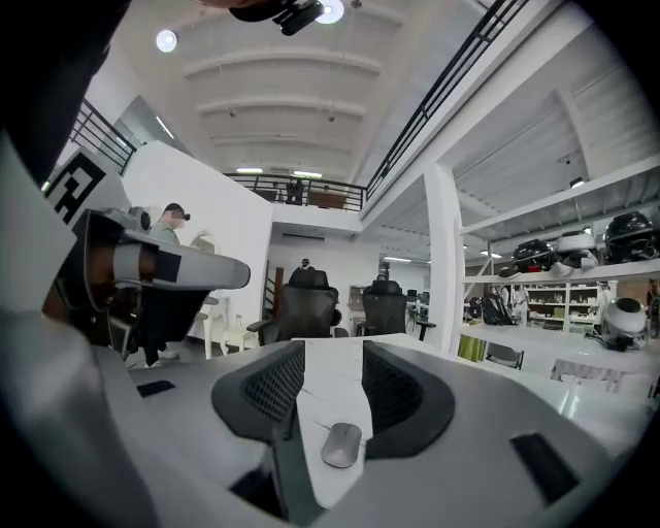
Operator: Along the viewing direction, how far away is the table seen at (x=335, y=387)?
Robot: Around 0.38m.
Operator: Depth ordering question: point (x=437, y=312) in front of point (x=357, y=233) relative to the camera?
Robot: Yes.
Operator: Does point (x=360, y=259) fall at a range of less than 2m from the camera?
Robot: No.
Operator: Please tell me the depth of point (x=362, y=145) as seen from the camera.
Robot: Around 3.98m.
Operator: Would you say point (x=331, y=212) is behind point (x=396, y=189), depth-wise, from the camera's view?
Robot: Yes.
